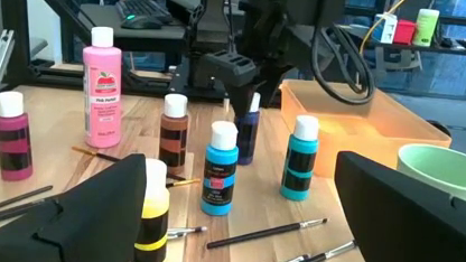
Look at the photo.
If the photo is flipped horizontally, on which side of the small paint bottle @ [222, 151] would the tall pink bottle @ [100, 54] appear: left or right?
right
Sweeping your gaze up the frame from its lower edge, which would you notice first, the small paint bottle @ [222, 151] or the tall pink bottle @ [100, 54]?
the small paint bottle
After mirroring the image horizontally, which of the two has the smaller x coordinate, the tall pink bottle @ [100, 54] or the small paint bottle @ [222, 151]?
the small paint bottle
Viewing this photo on a small screen that starts at the top and scrolls down, which of the small paint bottle @ [222, 151] or the tall pink bottle @ [100, 54] comes into view last?
the small paint bottle
